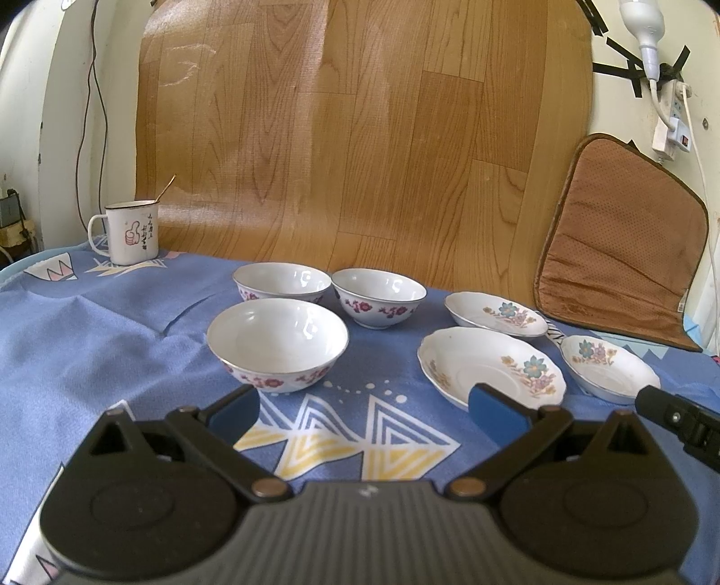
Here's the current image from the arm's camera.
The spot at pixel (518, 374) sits 9.9 inches from the camera.
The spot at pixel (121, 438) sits 2.8 inches from the camera.
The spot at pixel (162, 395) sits 7.0 inches from the camera.
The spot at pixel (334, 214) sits 18.8 inches from the camera.
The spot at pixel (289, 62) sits 15.1 inches from the camera.
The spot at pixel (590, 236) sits 16.7 inches from the camera.
